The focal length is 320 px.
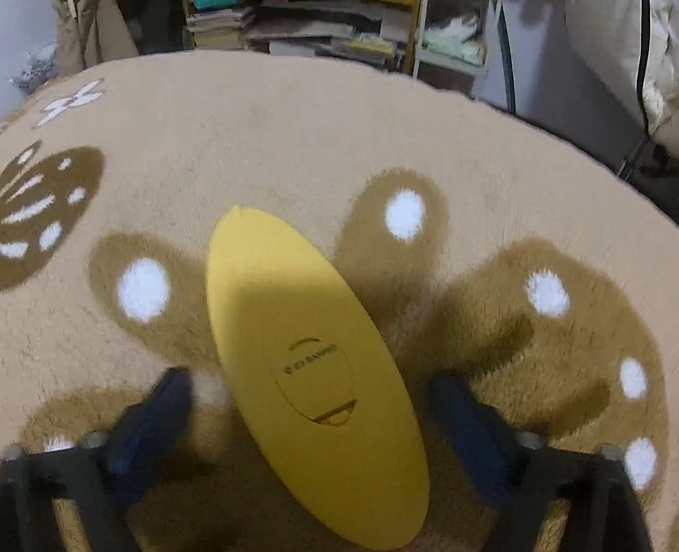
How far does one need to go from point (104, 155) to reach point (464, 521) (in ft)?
0.864

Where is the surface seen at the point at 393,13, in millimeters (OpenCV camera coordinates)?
(165, -709, 657)

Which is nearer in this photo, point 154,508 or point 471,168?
point 154,508

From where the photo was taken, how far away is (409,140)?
0.595 feet

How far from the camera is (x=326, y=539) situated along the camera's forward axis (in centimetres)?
7.8

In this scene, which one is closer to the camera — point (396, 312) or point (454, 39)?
point (396, 312)

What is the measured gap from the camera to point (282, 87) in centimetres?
21.1

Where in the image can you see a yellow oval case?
(307,354)

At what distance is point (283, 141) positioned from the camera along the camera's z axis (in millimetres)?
169

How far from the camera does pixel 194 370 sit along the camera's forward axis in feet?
0.334

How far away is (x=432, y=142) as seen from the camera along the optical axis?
0.598ft

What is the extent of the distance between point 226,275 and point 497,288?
0.111 metres

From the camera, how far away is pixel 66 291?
4.25 inches

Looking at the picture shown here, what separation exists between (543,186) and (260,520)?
0.756ft

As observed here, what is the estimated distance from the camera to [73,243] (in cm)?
12.0

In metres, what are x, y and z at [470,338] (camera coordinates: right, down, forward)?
(0.051, 0.024, 0.117)

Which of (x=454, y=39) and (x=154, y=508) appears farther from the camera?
(x=454, y=39)

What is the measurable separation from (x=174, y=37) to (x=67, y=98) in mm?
858
